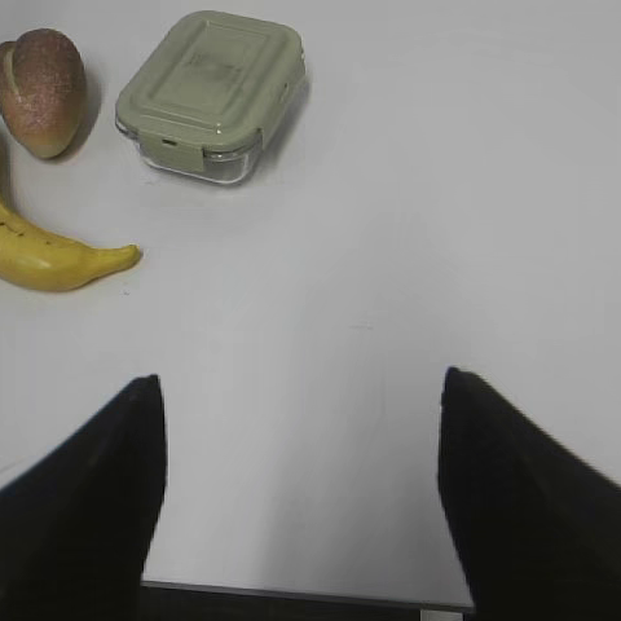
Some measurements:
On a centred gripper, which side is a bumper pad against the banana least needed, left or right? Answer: right
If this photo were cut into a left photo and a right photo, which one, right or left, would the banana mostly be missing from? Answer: right
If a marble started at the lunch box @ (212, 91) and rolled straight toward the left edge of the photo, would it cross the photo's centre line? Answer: no
